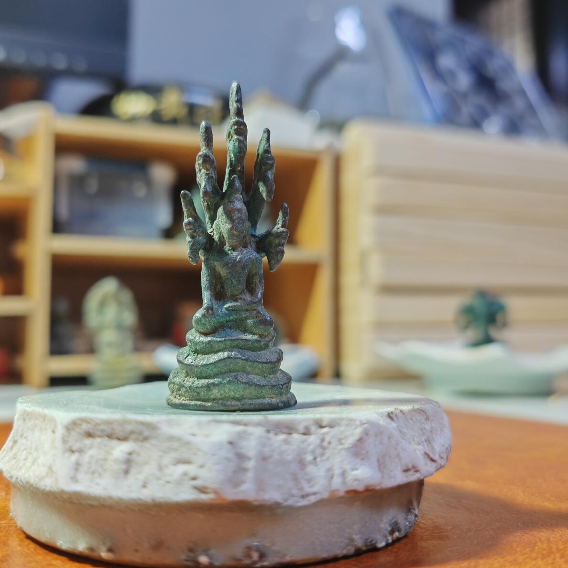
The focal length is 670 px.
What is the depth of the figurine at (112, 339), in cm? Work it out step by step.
Endpoints: (105, 277), (120, 386)
True span ≈ 5.5 cm
Span in pixels = √((120 - 105)² + (386 - 277)²) = 110 px
Distance from the camera = focal length × true span / span in pixels = 670 × 5.5 / 110 = 33.5 cm
